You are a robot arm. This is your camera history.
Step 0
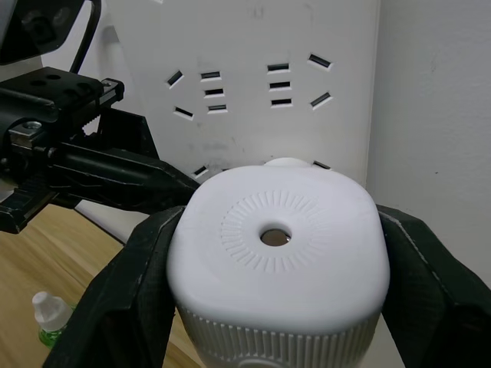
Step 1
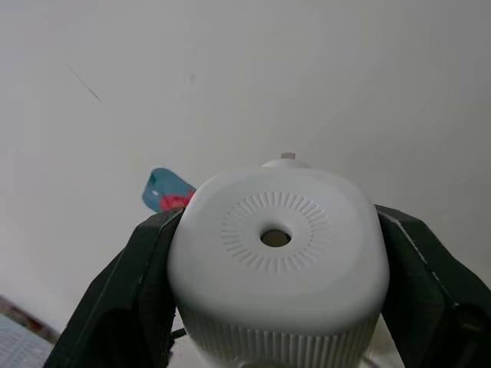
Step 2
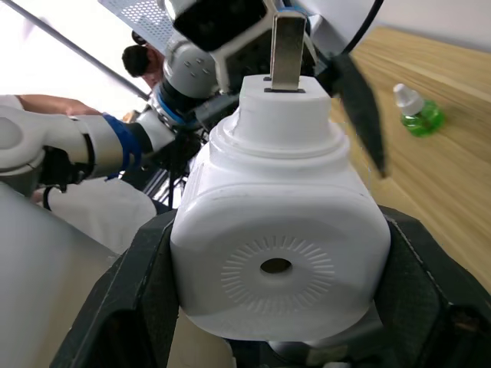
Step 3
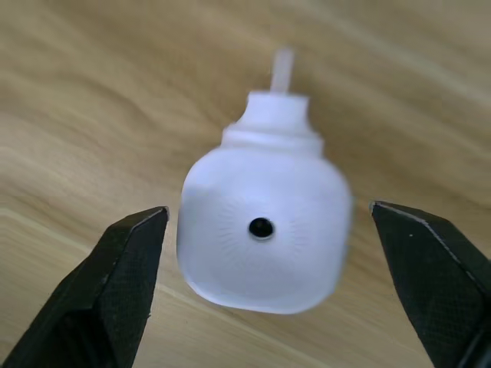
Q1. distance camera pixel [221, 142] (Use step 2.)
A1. 7.9cm

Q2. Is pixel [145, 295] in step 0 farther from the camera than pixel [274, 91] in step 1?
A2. no

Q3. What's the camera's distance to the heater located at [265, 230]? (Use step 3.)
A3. 8.5cm

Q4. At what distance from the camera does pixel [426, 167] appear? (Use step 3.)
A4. 12.0cm

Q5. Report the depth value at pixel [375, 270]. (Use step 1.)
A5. 6.9cm

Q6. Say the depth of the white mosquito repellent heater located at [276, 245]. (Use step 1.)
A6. 8.3cm

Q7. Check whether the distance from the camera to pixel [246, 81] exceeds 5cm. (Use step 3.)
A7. yes

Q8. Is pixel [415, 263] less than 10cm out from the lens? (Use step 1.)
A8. yes

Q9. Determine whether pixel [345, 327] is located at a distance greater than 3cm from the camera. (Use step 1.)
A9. yes

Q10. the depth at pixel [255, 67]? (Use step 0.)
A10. 10.1cm

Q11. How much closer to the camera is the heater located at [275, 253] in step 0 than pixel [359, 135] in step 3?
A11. 4.1cm

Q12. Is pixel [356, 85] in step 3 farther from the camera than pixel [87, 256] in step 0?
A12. no

